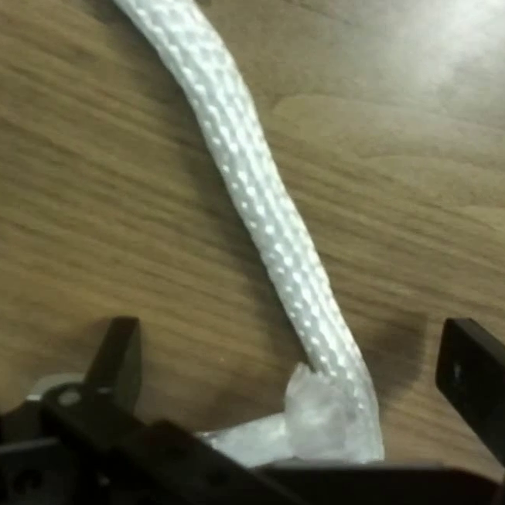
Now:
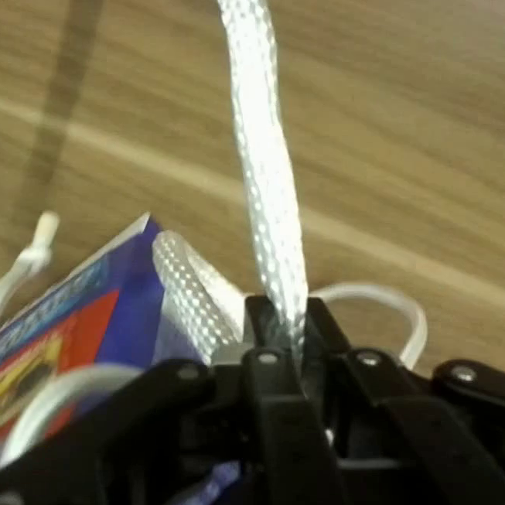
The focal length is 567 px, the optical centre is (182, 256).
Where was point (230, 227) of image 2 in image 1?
out of view
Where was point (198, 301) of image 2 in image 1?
moved
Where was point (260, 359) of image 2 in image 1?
on the gripper
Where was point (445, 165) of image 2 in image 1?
out of view
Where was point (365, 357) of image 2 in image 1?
on the gripper
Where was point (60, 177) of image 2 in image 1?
out of view
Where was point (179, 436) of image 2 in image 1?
on the gripper
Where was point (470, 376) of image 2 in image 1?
on the gripper
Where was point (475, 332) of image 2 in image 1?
out of view
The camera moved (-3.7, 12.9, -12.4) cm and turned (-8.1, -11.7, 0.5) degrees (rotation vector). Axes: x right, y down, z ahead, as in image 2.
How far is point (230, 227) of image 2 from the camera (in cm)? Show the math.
In image 1: out of view, so can't triangulate
Depth by eye ≈ 33.0 cm
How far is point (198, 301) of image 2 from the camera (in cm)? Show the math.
In image 1: it moved, so can't triangulate
Depth by eye ≈ 17.8 cm
